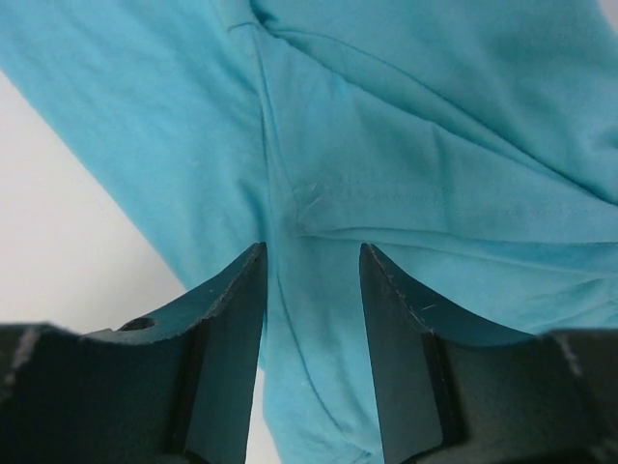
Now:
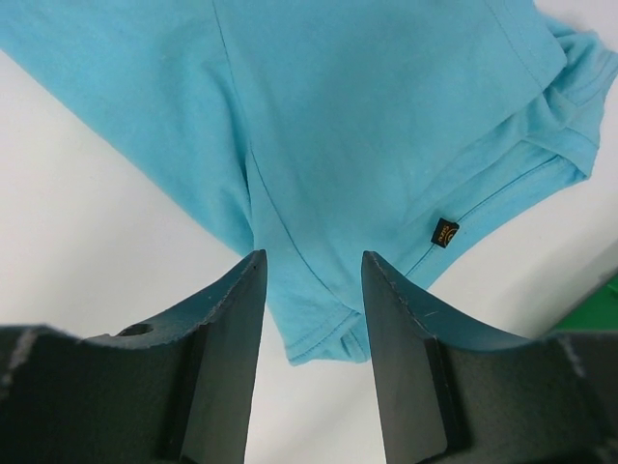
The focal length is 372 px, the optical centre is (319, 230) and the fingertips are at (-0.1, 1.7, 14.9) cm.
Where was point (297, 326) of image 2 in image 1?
[302, 461]
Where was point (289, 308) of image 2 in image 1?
[295, 441]
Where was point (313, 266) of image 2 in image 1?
[327, 404]
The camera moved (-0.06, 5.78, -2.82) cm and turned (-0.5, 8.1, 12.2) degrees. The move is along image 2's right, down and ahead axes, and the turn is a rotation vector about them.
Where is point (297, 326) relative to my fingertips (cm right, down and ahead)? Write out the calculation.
Same point in image 1: (302, 461)
Lens distortion: small
Corrected for the turn = (302, 461) rotated by (0.5, -8.1, -12.2) degrees = (299, 462)
Shift in y = 462 - 326 = 136 px
Pixels from centre = 462 - 230 = 232 px
Depth = (focal length * move down - pixels from centre * move ahead) / shift = (372 * 5.78 - 232 * (-2.82)) / 136 = (2150.16 - (-654.24)) / 136 = 2804.4 / 136 = 20.6 cm
Right of the camera = (x - centre x) * depth / focal length = (297 - 319) * 20.6 / 372 = -1.2 cm
Down from the camera = (y - centre y) * depth / focal length = (326 - 230) * 20.6 / 372 = 5.3 cm
Offset = (right, down, depth) - fingertips = (-1.2, 5.3, 20.6) - (-0.1, 1.7, 14.9) = (-1.1, 3.6, 5.7) cm
Is that point where the fingertips would close? no
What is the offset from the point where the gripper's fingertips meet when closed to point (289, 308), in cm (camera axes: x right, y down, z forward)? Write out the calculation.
Same point in image 1: (295, 441)
Lens distortion: small
Corrected for the turn = (295, 441) rotated by (0.5, -8.1, -12.2) degrees = (288, 445)
Shift in y = 445 - 308 = 137 px
Pixels from centre = 445 - 230 = 215 px
Depth = (focal length * move down - pixels from centre * move ahead) / shift = (372 * 5.78 - 215 * (-2.82)) / 137 = (2150.16 - (-606.3)) / 137 = 2756.46 / 137 = 20.1 cm
Right of the camera = (x - centre x) * depth / focal length = (289 - 319) * 20.1 / 372 = -1.6 cm
Down from the camera = (y - centre y) * depth / focal length = (308 - 230) * 20.1 / 372 = 4.2 cm
Offset = (right, down, depth) - fingertips = (-1.6, 4.2, 20.1) - (-0.1, 1.7, 14.9) = (-1.5, 2.5, 5.2) cm
Is that point where the fingertips would close? no
